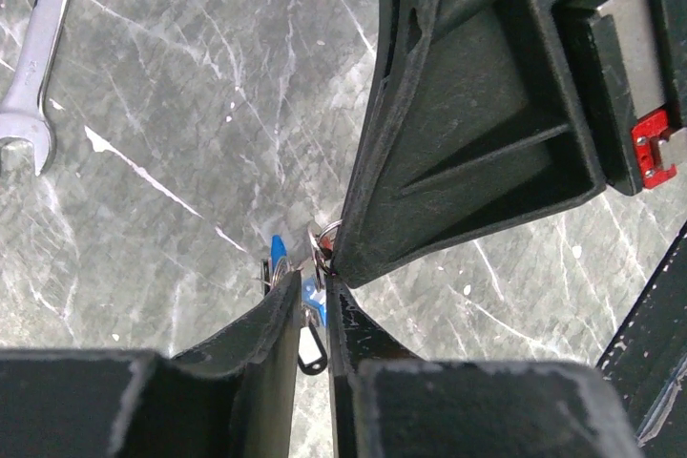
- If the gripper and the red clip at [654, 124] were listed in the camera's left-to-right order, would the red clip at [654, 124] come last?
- Yes
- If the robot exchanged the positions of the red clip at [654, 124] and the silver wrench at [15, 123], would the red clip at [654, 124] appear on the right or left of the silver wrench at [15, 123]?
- Left
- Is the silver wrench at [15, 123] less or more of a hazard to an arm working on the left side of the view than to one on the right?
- More
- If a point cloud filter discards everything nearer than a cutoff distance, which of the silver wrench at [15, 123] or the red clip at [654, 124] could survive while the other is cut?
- The silver wrench
